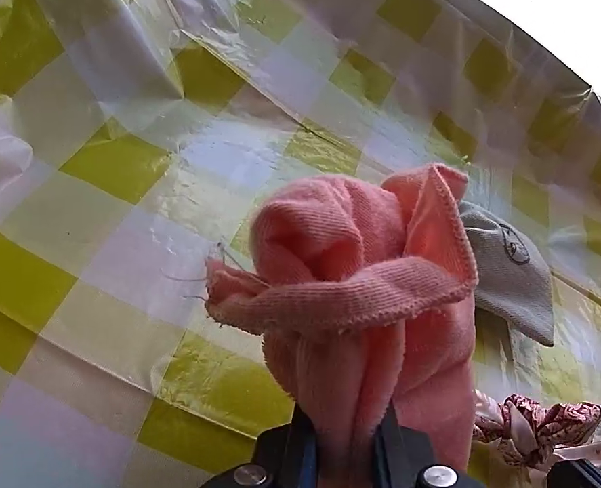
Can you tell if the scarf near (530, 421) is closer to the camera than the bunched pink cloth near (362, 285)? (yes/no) No.
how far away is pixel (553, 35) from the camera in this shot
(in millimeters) 461 millimeters.
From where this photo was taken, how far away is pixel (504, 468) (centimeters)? 18.4 centimeters.
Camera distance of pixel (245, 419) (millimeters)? 159 millimeters.
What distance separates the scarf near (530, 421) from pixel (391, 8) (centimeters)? 40.2 centimeters.
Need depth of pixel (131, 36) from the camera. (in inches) 9.5 inches.
